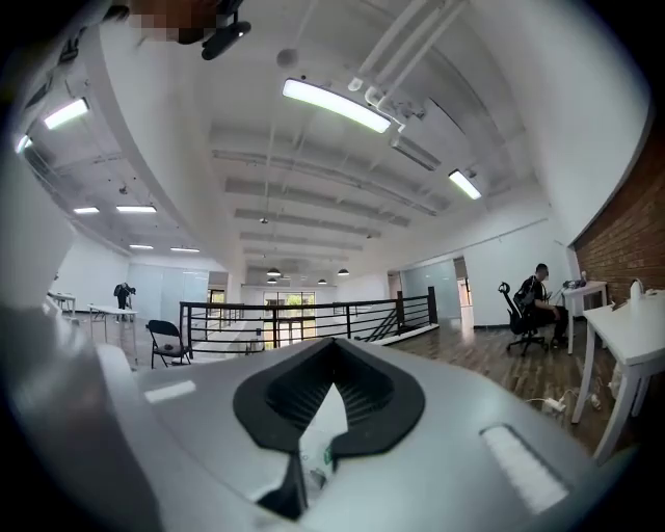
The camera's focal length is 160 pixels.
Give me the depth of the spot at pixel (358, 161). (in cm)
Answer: 255 cm, roughly.
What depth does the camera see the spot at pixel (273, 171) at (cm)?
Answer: The depth is 271 cm.
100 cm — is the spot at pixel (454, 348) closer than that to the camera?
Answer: No.
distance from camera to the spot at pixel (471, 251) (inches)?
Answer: It's about 128 in away.
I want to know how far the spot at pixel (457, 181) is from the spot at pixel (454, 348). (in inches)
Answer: Best guess: 113 in.
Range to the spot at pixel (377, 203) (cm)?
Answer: 402 cm from the camera.
